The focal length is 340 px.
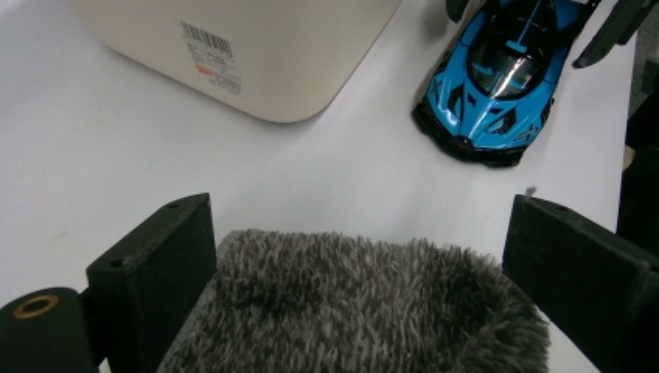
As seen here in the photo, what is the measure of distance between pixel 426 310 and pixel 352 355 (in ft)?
0.10

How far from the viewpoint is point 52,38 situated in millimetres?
223

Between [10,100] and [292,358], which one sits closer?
[292,358]

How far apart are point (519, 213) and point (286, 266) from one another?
0.08 metres

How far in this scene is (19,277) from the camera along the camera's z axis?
0.16 metres

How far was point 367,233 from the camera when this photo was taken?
17.5 centimetres

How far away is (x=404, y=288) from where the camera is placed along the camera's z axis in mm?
111

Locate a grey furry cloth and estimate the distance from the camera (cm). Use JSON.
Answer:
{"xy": [358, 310], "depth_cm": 10.4}

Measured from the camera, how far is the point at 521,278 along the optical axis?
92 millimetres

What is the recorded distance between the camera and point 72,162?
18.5cm

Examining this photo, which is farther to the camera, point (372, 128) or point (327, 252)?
point (372, 128)

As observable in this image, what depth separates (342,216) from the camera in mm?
178

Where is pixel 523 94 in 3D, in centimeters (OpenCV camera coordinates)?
(11.0, -5.3, 19.0)

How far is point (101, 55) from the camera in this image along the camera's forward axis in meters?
0.22

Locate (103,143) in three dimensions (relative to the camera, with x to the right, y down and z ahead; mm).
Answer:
(-129, -25, 191)

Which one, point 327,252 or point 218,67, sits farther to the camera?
point 218,67

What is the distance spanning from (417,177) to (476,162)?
0.125 ft

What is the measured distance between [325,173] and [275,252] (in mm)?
74
